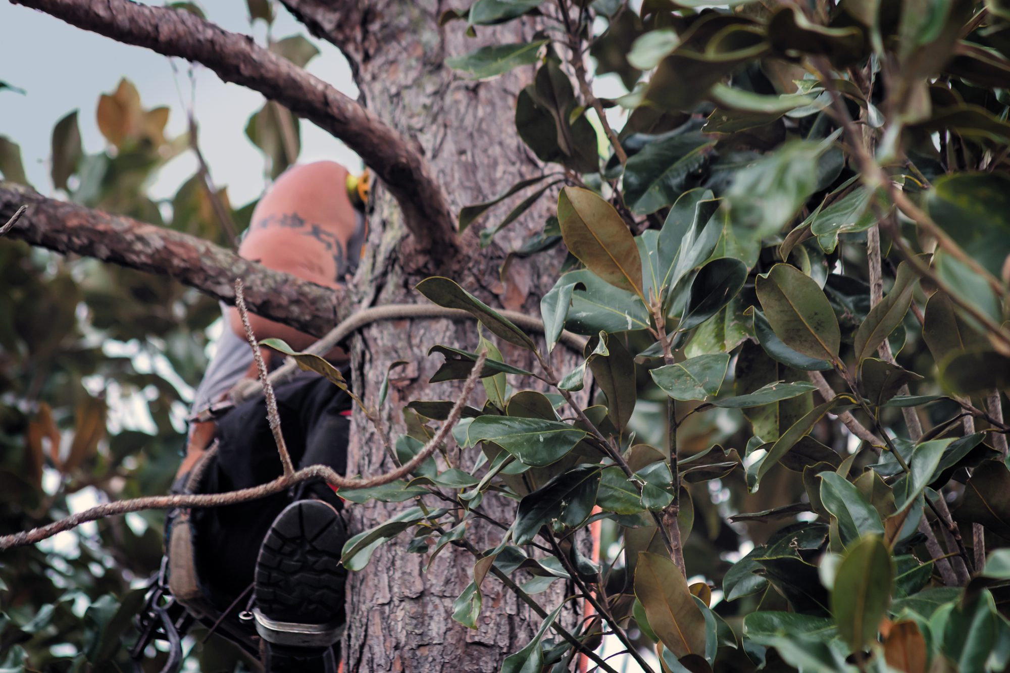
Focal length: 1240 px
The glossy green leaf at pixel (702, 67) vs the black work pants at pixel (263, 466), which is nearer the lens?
The glossy green leaf.
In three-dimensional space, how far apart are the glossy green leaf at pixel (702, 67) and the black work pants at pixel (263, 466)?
98 centimetres.
